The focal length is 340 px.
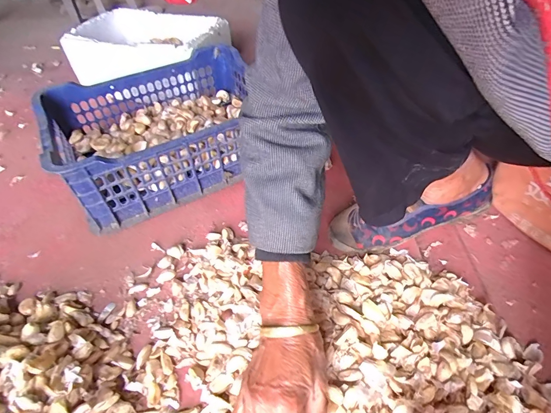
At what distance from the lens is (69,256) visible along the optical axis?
1.758 feet

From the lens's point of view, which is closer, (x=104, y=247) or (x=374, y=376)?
(x=374, y=376)

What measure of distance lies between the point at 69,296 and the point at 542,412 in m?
0.576

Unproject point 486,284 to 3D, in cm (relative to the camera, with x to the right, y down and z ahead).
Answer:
(28.7, 10.6, 45.9)

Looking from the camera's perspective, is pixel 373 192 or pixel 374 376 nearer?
pixel 373 192

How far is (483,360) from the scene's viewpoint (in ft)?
1.237

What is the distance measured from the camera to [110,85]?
2.146 ft

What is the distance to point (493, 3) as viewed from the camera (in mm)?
118

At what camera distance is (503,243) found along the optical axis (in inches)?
20.15

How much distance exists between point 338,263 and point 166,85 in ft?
1.698

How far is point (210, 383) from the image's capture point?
385 mm

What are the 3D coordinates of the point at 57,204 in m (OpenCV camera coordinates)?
(-0.392, -0.004, 0.620)

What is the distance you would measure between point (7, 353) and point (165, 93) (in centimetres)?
53.1

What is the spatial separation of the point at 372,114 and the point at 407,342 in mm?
288

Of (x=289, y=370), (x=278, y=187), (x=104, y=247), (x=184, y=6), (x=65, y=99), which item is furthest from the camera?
(x=184, y=6)

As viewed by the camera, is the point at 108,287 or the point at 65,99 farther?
the point at 65,99

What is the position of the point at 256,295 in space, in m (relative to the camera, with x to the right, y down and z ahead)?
(-0.024, 0.114, 0.438)

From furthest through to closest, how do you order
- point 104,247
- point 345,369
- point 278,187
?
point 104,247, point 345,369, point 278,187

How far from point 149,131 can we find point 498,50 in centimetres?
61.1

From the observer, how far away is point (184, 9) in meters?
1.504

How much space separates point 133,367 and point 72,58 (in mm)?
731

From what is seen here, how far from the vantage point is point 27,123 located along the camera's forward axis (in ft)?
2.584

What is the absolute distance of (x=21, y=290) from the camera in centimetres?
48.6
